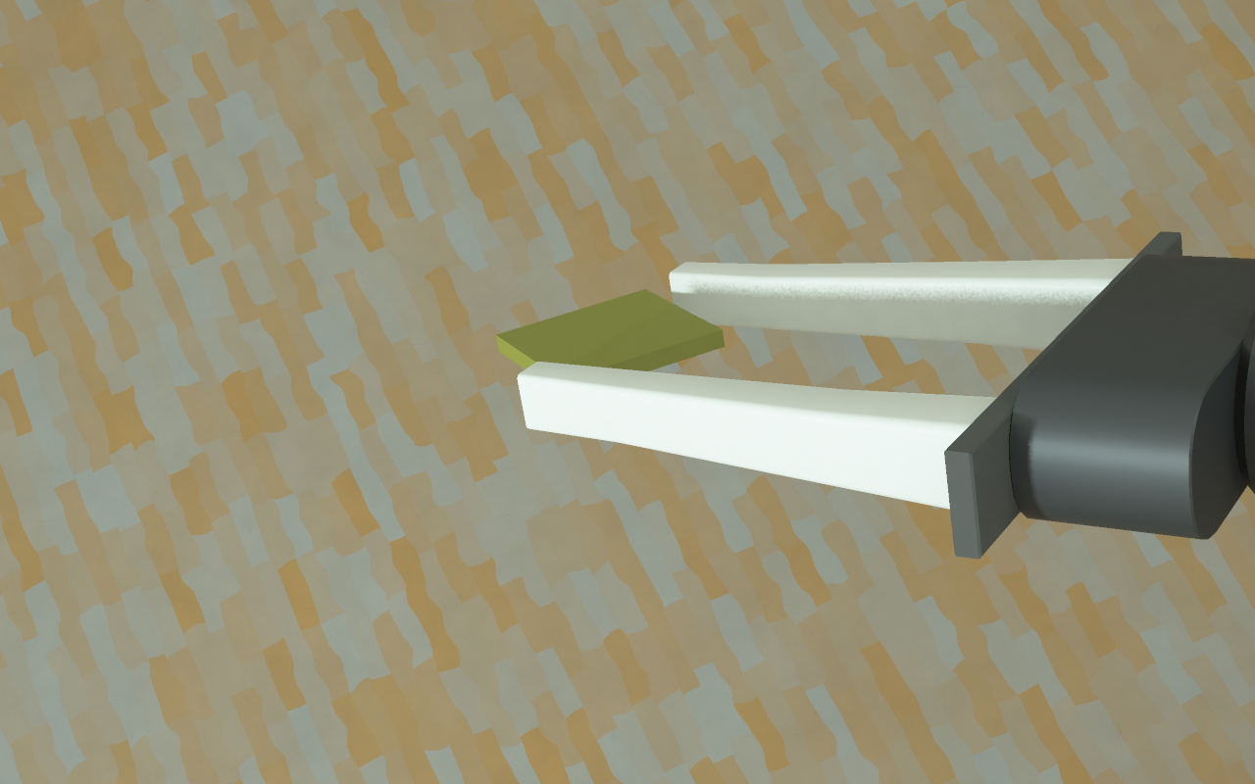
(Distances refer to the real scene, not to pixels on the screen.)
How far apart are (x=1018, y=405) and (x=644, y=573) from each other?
1182 millimetres

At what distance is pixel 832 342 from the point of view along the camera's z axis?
1.626 metres

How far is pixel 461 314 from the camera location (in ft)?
5.482

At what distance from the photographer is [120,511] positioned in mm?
1636

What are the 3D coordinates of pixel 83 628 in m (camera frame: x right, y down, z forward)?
(-0.450, 0.196, 1.601)

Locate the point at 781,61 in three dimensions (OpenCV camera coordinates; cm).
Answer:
(13.8, -29.6, 173.0)

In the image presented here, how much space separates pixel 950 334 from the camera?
49.1 centimetres

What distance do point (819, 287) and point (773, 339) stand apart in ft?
3.709

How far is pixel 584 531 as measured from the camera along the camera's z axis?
1587 mm

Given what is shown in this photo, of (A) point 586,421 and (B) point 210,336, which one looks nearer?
(A) point 586,421

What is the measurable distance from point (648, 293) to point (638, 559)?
1056mm

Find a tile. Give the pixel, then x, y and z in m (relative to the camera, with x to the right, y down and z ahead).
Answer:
(615,335), at (-0.003, -0.015, 0.504)

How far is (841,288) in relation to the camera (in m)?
0.501

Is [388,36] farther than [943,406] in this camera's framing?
Yes

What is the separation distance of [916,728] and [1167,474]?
45.38 inches

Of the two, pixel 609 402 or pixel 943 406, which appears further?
pixel 609 402

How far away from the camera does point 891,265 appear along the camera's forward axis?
503 millimetres

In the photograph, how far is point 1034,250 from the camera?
1638 mm
